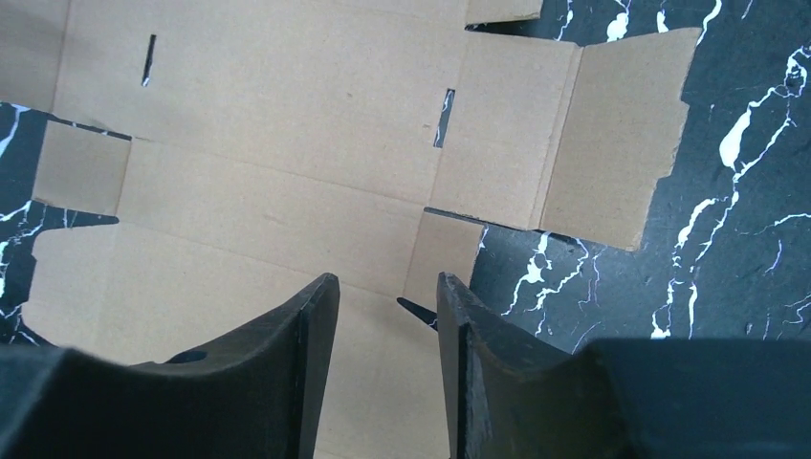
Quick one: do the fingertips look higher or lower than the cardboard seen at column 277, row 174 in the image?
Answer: Lower
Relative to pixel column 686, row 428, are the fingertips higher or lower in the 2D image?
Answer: Higher
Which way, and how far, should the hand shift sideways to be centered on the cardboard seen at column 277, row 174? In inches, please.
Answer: Left by 2.4 in
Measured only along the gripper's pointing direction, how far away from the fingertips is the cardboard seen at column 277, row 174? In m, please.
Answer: Approx. 0.087 m
